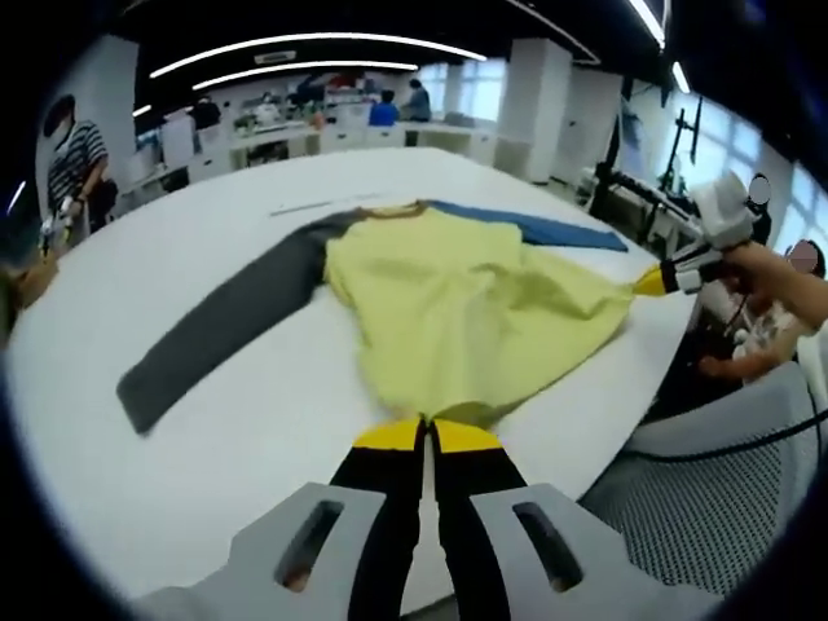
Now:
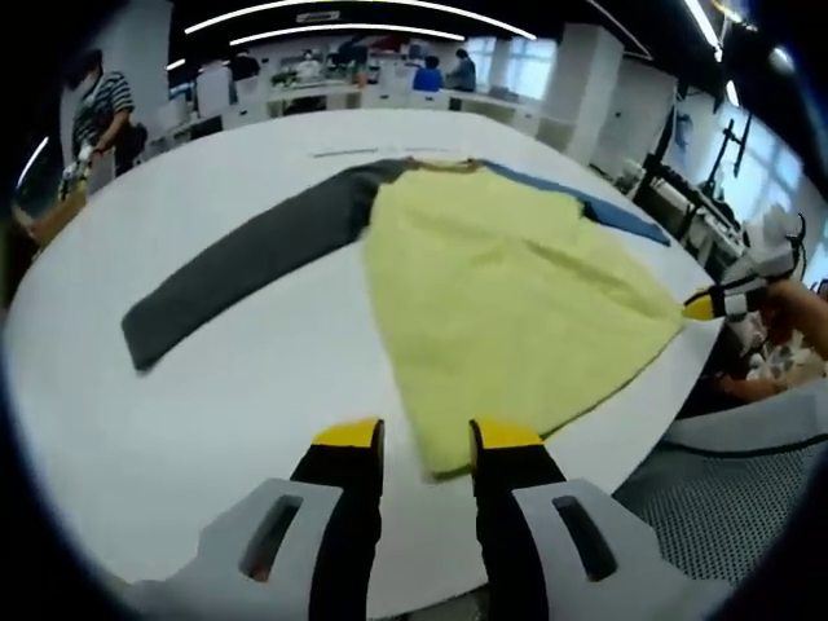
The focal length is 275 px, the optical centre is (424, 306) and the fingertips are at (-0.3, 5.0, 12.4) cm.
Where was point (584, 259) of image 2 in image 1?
[531, 281]
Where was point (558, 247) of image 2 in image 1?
[505, 274]
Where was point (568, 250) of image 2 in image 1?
[515, 275]
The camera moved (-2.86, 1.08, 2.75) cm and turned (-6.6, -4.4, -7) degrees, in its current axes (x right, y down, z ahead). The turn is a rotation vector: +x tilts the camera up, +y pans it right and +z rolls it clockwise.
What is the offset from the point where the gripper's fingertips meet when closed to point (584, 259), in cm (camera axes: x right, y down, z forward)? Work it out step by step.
Same point in image 1: (531, 281)
Lens distortion: too large to triangulate
Depth ≈ 27.4 cm
Right of the camera ≈ 18.3 cm
Down from the camera ≈ -5.3 cm
Offset = (right, down, depth) - fingertips = (18.3, -5.3, 27.4) - (-0.3, 5.0, 12.4) = (18.6, -10.3, 15.0) cm
Between the fingers? no
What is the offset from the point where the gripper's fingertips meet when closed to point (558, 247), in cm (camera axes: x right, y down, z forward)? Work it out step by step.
Same point in image 1: (505, 274)
Lens distortion: too large to triangulate
Depth ≈ 28.3 cm
Right of the camera ≈ 15.3 cm
Down from the camera ≈ -6.7 cm
Offset = (right, down, depth) - fingertips = (15.3, -6.7, 28.3) - (-0.3, 5.0, 12.4) = (15.6, -11.7, 15.9) cm
Between the fingers? no
